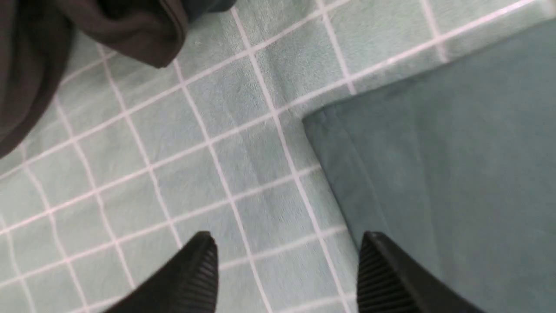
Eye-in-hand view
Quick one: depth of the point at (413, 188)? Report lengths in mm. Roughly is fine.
221 mm
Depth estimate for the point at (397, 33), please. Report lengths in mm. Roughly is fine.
213 mm
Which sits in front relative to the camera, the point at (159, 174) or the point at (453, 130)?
the point at (453, 130)
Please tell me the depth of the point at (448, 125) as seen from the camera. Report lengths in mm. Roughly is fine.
212 mm
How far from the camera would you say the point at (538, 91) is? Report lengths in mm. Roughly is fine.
195 mm
